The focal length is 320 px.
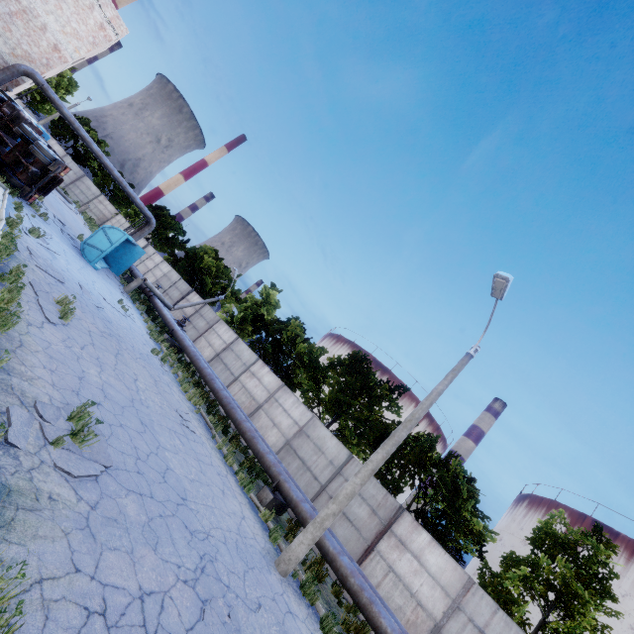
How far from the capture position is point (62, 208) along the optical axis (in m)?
28.9

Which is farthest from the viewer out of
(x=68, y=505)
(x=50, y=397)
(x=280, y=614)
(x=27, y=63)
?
(x=27, y=63)

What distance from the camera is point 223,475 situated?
1054 centimetres

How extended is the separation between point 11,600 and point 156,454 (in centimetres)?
482

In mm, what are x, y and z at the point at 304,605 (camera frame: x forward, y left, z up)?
(8156, 319, -7430)

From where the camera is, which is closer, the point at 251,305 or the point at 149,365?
the point at 149,365

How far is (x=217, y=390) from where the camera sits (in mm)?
15672

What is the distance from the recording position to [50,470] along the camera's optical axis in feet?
14.6

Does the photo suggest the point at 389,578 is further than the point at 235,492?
Yes

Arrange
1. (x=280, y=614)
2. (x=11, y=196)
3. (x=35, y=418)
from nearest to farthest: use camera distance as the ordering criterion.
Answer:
1. (x=35, y=418)
2. (x=280, y=614)
3. (x=11, y=196)

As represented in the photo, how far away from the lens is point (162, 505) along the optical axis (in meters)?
6.16

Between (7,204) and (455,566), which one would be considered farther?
(7,204)

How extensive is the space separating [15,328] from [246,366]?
1414 centimetres

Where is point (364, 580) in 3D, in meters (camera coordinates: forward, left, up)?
(9.50, -1.41, -7.88)

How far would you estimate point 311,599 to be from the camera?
859 centimetres

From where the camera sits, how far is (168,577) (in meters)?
4.83

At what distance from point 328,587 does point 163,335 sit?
15841 millimetres

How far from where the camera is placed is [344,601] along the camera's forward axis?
11.2 meters

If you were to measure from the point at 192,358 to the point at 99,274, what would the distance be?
7.96 m

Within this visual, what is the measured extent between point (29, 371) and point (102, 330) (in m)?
6.10

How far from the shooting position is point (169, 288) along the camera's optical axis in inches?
1154

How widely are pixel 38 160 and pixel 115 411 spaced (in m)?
16.4

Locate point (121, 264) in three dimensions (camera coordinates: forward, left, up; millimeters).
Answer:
(24531, 15140, 4025)
